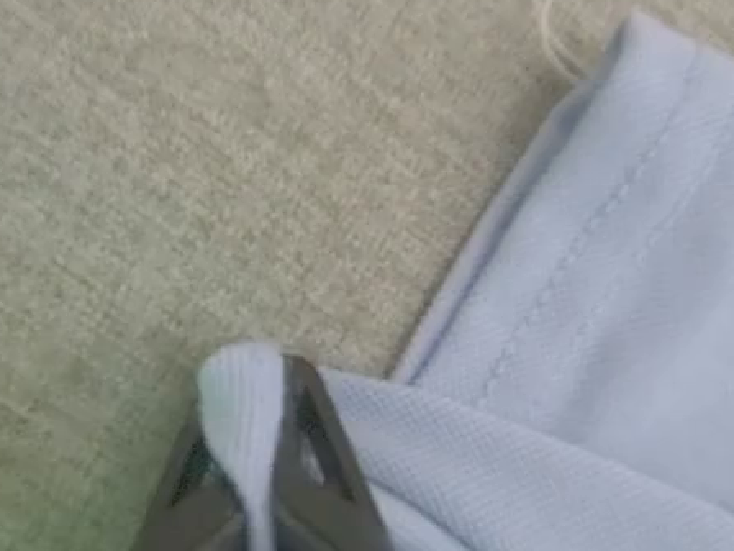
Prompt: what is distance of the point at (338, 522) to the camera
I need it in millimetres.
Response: Depth: 78 millimetres.

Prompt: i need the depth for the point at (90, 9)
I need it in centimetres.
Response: Approximately 9.8 centimetres.

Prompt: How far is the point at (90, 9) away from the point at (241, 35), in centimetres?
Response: My estimate is 2.0 centimetres.

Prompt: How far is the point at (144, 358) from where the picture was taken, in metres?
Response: Looks like 0.097 metres.

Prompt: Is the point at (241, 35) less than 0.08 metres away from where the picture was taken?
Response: Nope

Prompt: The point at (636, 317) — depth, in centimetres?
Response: I'd estimate 12.4 centimetres.

